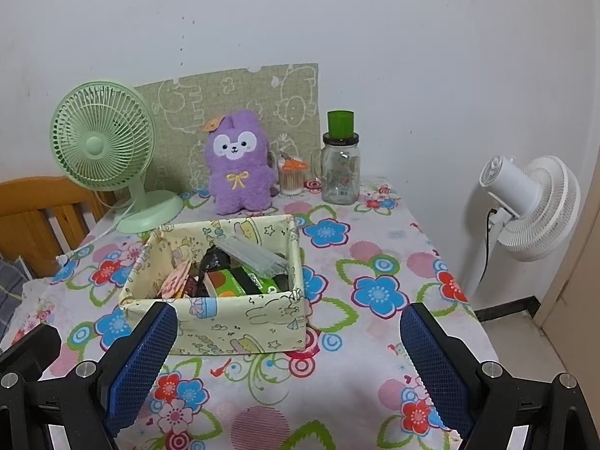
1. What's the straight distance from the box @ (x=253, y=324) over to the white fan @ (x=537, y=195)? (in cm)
70.6 cm
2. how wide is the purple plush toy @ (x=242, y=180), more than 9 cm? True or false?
True
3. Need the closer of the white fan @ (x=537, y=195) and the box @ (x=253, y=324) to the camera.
The box
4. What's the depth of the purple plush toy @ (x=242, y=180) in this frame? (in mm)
594 mm
